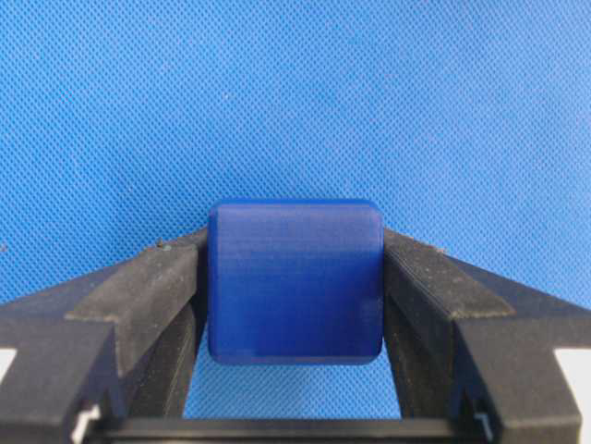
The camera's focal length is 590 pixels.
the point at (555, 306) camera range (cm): 10
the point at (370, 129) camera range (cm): 18
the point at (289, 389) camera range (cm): 18
